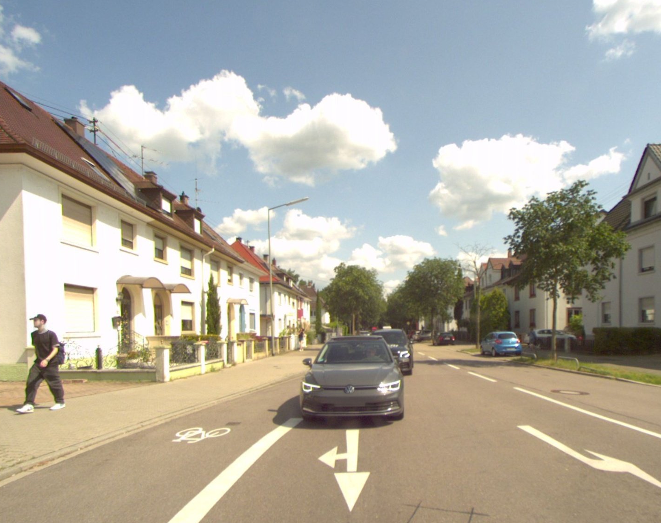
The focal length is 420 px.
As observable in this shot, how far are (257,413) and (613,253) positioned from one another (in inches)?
624

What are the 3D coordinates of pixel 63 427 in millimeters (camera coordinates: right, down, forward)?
(-4503, 2844, 7207)

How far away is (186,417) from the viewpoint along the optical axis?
27.0 feet

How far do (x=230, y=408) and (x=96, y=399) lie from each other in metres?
3.17

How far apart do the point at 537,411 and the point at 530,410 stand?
0.22 m

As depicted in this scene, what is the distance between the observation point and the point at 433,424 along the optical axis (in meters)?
7.08

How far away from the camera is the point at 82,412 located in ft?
27.6

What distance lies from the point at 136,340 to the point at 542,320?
35.2 meters

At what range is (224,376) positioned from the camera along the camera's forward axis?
14314 millimetres

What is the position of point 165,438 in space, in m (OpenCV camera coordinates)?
(-2.66, 2.87, 6.68)

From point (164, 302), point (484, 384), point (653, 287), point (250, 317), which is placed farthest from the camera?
point (250, 317)

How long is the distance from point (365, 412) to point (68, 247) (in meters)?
12.3

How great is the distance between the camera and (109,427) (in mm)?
7297

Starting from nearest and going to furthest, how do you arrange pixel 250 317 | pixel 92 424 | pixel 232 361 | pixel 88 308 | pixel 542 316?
pixel 92 424
pixel 88 308
pixel 232 361
pixel 250 317
pixel 542 316

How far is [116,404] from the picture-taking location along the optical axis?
9.27 meters

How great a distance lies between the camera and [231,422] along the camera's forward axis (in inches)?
306

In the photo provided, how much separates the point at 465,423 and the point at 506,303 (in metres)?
36.0

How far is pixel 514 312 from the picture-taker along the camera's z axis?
46674 millimetres

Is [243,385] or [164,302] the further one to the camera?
[164,302]

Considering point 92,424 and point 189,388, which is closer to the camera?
point 92,424

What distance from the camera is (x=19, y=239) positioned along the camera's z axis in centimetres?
1267

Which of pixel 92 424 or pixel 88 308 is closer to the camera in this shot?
pixel 92 424

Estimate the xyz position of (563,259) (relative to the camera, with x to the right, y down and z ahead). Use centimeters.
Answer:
(937, -10, 1639)
